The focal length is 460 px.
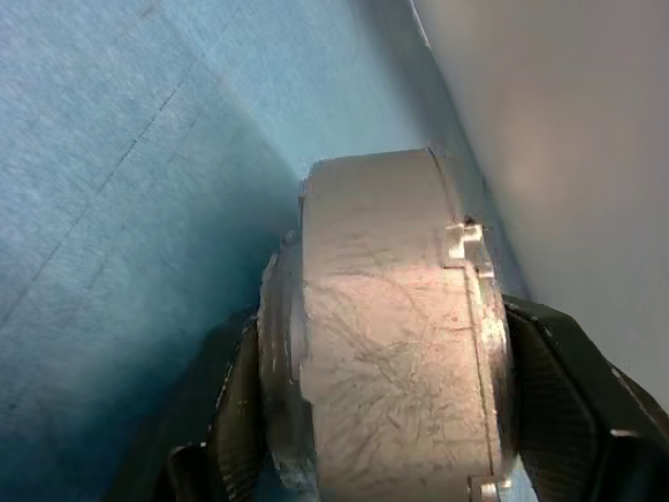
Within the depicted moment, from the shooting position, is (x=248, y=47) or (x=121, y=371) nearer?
(x=121, y=371)

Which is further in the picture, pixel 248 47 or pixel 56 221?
pixel 248 47

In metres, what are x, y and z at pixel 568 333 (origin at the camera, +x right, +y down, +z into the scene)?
(0.039, 0.014, 0.075)

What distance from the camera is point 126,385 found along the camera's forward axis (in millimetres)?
82

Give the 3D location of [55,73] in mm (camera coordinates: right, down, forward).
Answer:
(-52, -33, 83)

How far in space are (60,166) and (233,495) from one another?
64 mm

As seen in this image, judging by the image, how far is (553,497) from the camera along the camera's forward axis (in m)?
0.073

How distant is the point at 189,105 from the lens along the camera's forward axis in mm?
110

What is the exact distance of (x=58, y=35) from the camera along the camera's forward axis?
85 mm

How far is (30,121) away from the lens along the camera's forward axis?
7.7cm

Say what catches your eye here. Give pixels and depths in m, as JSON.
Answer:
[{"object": "motor housing", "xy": [388, 341], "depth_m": 0.071}]

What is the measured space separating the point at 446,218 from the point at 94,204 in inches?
2.56

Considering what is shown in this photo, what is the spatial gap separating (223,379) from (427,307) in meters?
0.034

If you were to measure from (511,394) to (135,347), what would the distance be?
2.76 inches

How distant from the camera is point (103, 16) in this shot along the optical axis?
0.094 meters

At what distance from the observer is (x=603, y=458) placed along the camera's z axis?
0.200 ft

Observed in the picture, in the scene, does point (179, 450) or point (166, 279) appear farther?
point (166, 279)

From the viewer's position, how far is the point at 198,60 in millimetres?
116
